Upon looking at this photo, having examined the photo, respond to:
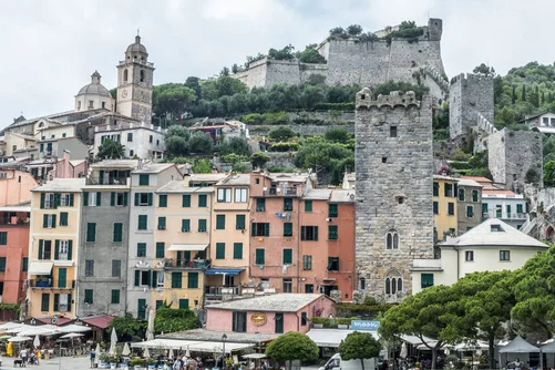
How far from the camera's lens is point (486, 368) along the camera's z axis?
4070 cm

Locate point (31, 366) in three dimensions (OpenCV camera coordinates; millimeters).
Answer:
(-13051, 9612, 46978)

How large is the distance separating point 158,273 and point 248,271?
18.8ft

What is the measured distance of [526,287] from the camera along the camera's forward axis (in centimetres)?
3584

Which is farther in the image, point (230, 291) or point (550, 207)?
point (550, 207)

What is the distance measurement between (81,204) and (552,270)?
3282cm

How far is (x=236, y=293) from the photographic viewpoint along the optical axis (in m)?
54.1

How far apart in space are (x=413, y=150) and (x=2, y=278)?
28.3 meters

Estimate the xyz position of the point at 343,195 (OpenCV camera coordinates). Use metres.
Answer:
(4.32, 0.68, 56.97)

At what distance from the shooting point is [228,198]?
56154 mm

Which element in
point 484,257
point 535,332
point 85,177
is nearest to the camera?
point 535,332

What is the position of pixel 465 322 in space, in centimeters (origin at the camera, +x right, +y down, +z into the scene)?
(821, 601, 3816)

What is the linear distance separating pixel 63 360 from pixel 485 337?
23.8 meters

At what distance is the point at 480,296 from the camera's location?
1547 inches

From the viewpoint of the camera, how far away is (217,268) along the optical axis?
181 feet

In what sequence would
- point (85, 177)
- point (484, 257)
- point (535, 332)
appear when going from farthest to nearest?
1. point (85, 177)
2. point (484, 257)
3. point (535, 332)

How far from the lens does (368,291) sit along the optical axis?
52757 millimetres

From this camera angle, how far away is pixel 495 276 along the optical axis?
135 feet

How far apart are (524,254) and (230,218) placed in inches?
716

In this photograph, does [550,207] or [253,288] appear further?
[550,207]

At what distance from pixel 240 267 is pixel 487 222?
15473 mm

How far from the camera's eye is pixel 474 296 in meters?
39.5
